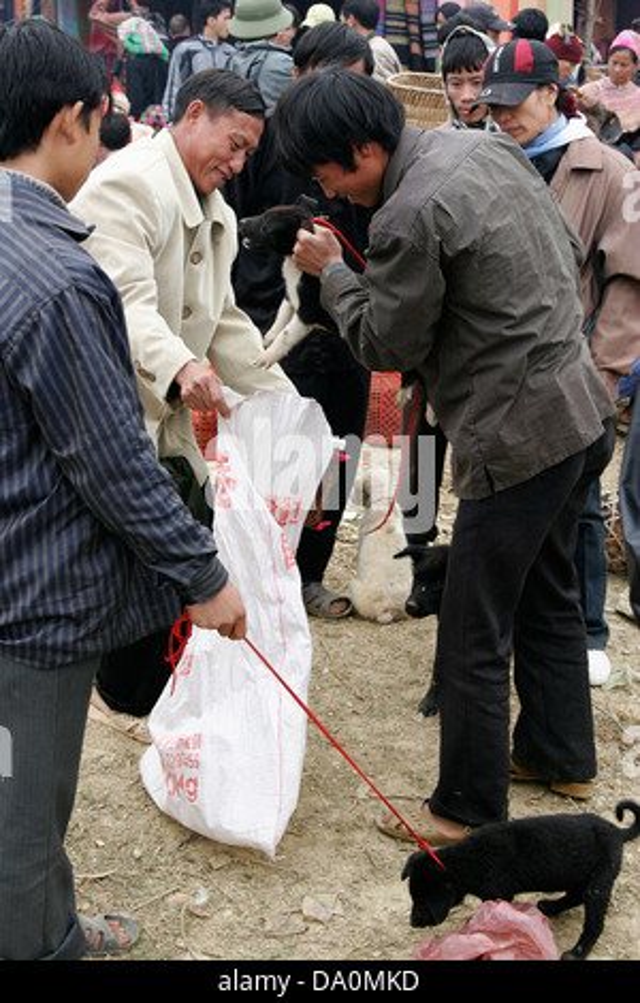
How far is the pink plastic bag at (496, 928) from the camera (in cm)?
234.0
